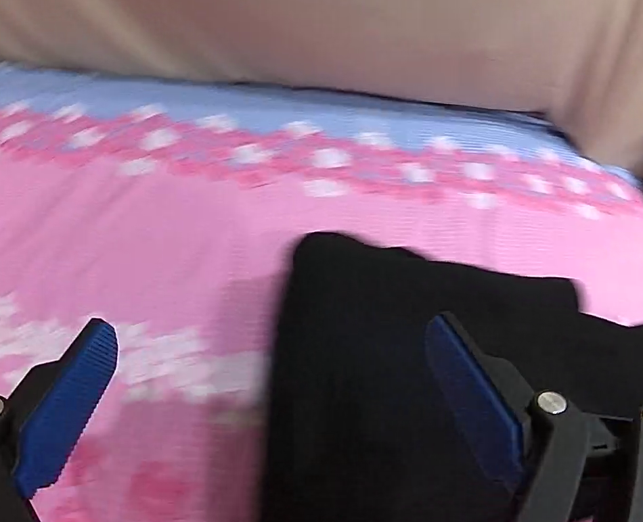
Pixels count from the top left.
lens-to-pixel 8,301 distance (centimetres):
23.6
range to pixel 615,317 (centimetres):
33.7
pixel 401,145/pixel 51,239 farther from lens:
pixel 401,145
Euclidean pixel 378,26–pixel 615,317 (centimetres):
39.5
camera range to pixel 378,26 (centimetres):
39.9
pixel 456,165 / pixel 401,145 distance (centimetres):
7.0
pixel 261,220 z distance from camera (centimetres):
34.7
pixel 456,165 distance from lens (centimetres):
46.5
